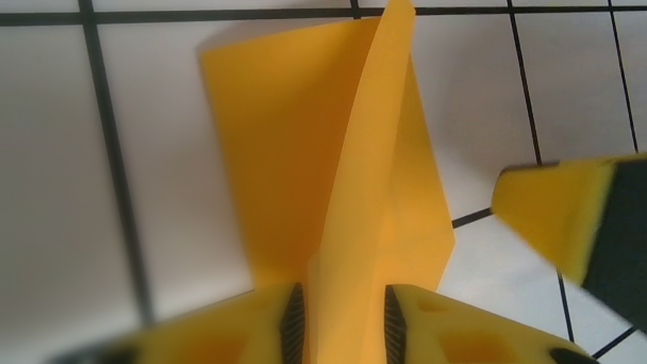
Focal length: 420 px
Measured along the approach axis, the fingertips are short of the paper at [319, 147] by 79mm.
